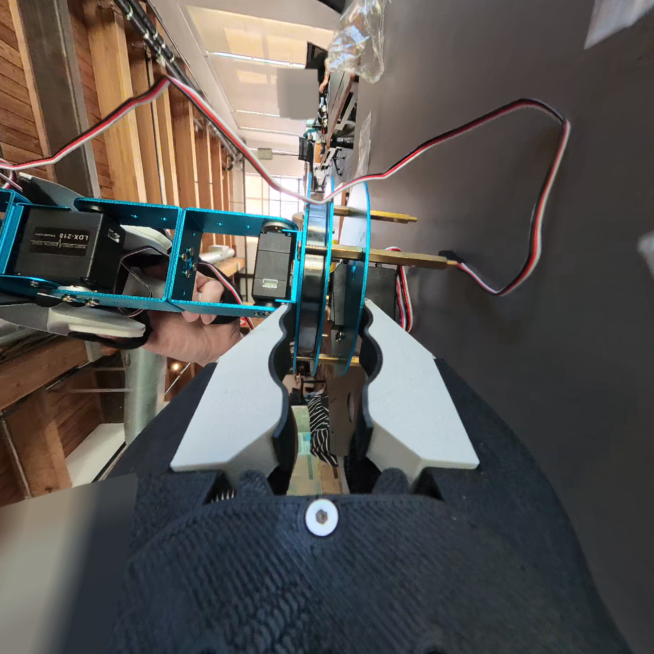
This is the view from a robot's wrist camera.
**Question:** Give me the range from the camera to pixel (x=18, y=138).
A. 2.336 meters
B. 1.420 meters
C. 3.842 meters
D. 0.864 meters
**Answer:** A

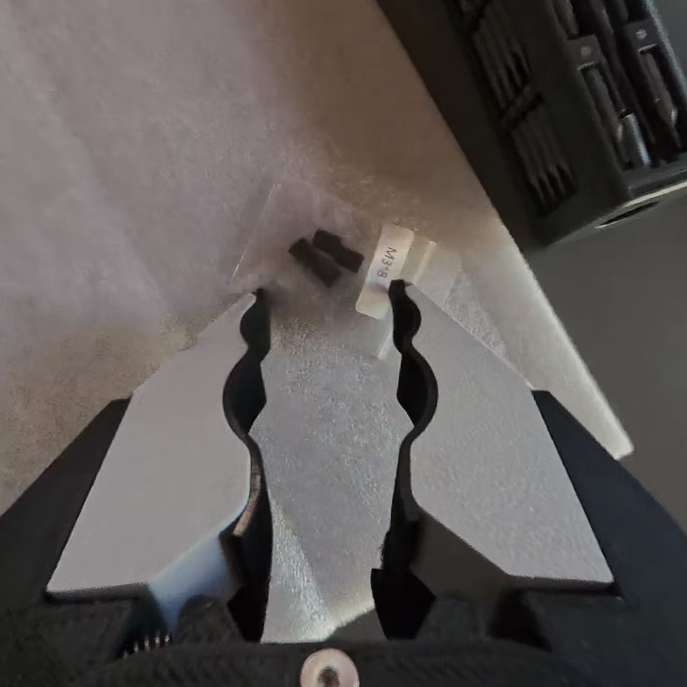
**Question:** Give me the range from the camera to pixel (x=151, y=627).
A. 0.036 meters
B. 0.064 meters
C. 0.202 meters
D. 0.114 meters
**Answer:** B

